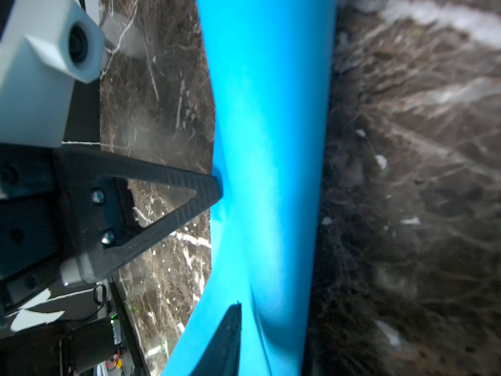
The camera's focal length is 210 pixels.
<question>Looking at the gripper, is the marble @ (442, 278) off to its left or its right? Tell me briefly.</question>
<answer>Right, as far as I can tell.</answer>
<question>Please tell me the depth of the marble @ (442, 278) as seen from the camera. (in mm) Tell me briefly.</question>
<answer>It's roughly 61 mm from the lens.</answer>
